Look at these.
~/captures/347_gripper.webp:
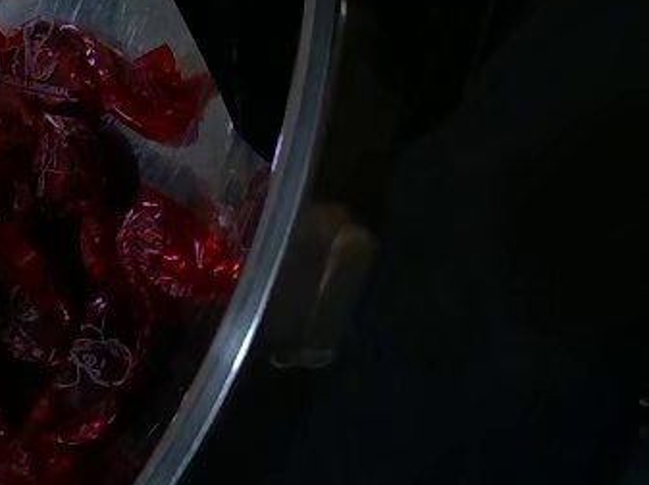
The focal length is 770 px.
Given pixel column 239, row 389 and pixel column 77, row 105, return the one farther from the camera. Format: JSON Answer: {"value": "pixel column 77, row 105"}
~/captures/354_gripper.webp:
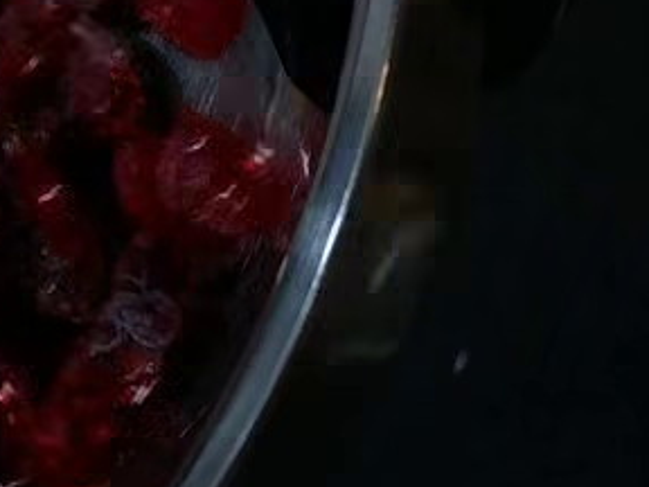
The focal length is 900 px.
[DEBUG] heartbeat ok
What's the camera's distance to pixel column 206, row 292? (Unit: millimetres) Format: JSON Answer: {"value_mm": 120}
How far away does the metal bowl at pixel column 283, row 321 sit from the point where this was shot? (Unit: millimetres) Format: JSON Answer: {"value_mm": 69}
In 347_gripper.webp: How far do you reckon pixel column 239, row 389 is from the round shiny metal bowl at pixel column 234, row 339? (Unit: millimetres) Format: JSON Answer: {"value_mm": 5}
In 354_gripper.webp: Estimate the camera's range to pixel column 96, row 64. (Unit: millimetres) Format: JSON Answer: {"value_mm": 133}
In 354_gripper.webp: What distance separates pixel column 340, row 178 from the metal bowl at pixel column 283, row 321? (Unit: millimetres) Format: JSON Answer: {"value_mm": 12}
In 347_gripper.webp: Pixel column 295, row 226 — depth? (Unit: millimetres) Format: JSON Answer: {"value_mm": 68}
